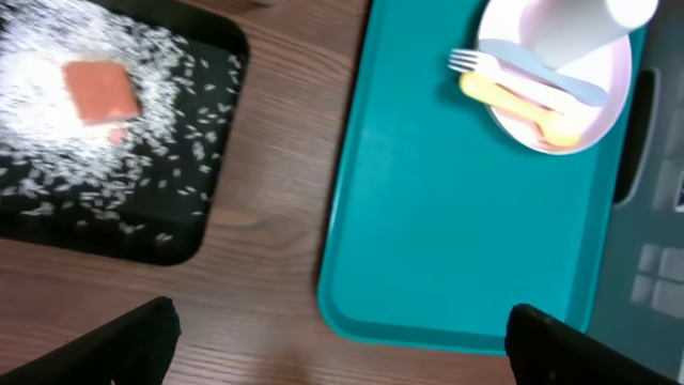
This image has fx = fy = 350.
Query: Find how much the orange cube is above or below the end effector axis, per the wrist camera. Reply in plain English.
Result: Go 3.6cm up.
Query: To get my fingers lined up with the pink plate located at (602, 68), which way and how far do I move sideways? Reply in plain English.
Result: Something like 27.8cm right.
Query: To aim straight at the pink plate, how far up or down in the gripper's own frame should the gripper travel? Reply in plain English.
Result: You need 3.0cm up.
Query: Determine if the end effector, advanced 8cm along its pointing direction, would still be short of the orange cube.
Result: yes
